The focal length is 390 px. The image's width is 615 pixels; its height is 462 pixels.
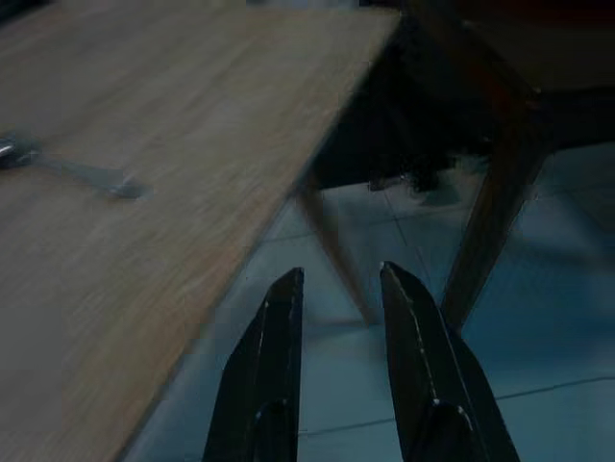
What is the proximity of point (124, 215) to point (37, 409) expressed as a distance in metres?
0.14

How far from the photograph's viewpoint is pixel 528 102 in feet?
1.24

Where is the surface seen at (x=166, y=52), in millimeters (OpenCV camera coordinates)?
(-185, -223, 504)

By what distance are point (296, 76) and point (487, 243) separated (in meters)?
0.33

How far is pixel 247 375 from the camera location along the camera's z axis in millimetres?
72

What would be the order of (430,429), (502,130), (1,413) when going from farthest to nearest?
1. (502,130)
2. (1,413)
3. (430,429)

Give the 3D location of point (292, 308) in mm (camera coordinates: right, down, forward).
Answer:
(-4, 19, 87)

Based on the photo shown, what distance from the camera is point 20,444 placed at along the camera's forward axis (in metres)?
0.17

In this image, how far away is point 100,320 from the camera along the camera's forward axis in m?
0.21

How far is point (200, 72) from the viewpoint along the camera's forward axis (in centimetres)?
44.8

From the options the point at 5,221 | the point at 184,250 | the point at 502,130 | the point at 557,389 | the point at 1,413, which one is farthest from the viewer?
the point at 557,389

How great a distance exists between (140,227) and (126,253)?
0.077ft

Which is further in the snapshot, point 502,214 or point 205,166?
point 502,214

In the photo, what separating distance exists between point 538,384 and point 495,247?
1.569 ft

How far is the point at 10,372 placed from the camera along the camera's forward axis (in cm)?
19.6

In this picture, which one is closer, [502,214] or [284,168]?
[284,168]

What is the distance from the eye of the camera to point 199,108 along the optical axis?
0.38m

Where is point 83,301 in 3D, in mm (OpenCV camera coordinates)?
(-132, 45, 225)

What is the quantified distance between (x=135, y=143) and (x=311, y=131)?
0.16 meters

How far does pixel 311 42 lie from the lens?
18.58 inches

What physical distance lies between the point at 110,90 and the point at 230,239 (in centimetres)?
30.0

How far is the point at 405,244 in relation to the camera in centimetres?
111.0

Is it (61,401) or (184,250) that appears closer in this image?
(61,401)
